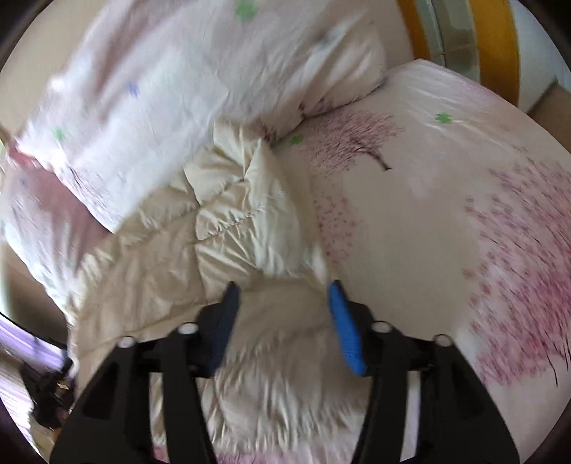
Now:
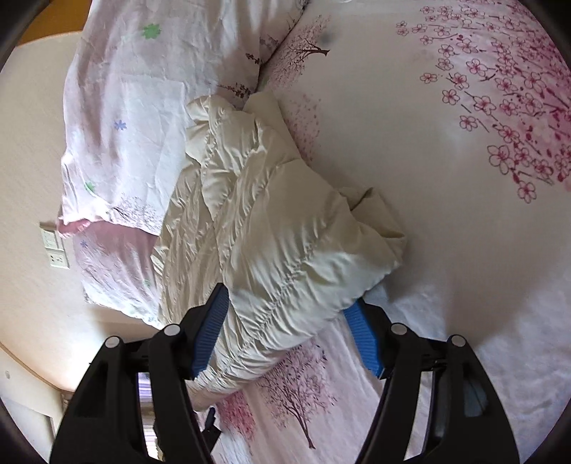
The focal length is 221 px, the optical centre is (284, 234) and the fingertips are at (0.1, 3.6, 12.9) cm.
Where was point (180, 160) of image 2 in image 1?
[167, 171]
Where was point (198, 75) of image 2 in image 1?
[247, 96]
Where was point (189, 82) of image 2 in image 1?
[233, 97]
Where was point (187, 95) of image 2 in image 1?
[222, 109]
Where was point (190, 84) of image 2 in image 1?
[233, 99]
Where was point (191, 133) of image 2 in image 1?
[207, 161]
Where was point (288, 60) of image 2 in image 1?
[337, 139]
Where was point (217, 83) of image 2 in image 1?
[257, 116]
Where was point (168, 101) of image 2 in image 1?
[199, 101]
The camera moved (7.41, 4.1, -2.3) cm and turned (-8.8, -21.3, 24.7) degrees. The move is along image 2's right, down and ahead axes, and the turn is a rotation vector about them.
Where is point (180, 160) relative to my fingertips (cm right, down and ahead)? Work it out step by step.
Match in image 1: (167, 171)
Lens distortion: large, but it has little effect on this depth
Corrected for the turn = (167, 171) rotated by (8.8, 21.3, -24.7) degrees = (234, 178)
Parallax in x = 234 − 180 = 54 px
Pixels from centre = 234 − 284 = -50 px
Depth = (focal length × move right − pixels from centre × move ahead) / parallax = (221 × 7.41 − (-50) × (-2.3)) / 54 = (1637.61 − 115) / 54 = 1522.61 / 54 = 28.2 cm
Right of the camera ≈ -15.3 cm
Down from the camera ≈ -10.9 cm
Offset = (right, down, depth) − fingertips = (-15.3, -10.9, 28.2) − (0.1, 3.6, 12.9) = (-15.4, -14.5, 15.3) cm
Is that point where the fingertips would close? no
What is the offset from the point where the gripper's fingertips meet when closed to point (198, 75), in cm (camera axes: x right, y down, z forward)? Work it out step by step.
Match in image 1: (247, 96)
Lens distortion: too large to triangulate
Estimated depth ≈ 20.6 cm
Right of the camera ≈ -10.7 cm
Down from the camera ≈ -19.8 cm
Offset = (right, down, depth) − fingertips = (-10.7, -19.8, 20.6) − (0.1, 3.6, 12.9) = (-10.8, -23.4, 7.7) cm
Is that point where the fingertips would close? no
